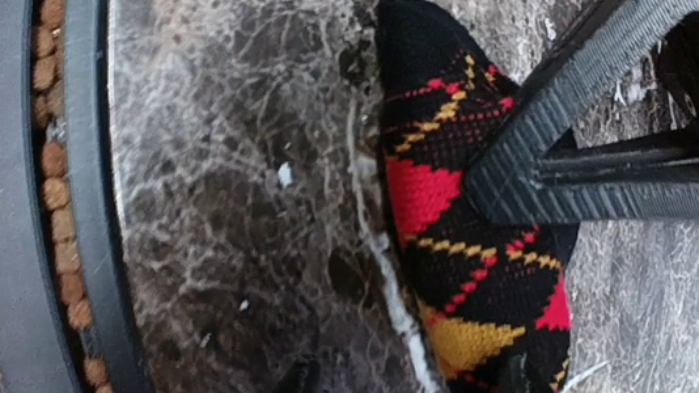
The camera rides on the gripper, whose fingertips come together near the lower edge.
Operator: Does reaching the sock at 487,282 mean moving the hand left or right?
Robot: Right
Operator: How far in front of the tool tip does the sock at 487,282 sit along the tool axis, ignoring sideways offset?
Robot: ~25 millimeters
